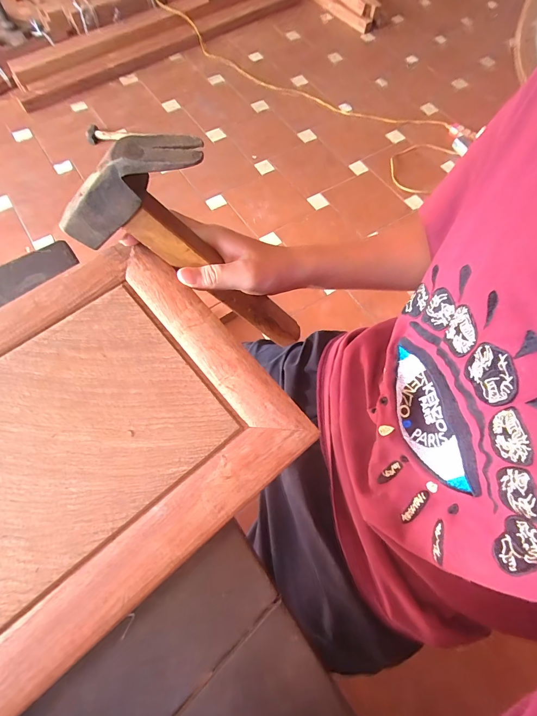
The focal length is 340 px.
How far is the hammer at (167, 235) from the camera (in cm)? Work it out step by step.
Edge pixels: (64, 211), (299, 331)
Actual size across the view ~ 24.4 cm
Size in the image = sqrt((299 - 64)**2 + (331 - 211)**2) = 264 px
Depth = focal length * actual size / size in the image = 340 * 24.4 / 264 = 31.4 cm
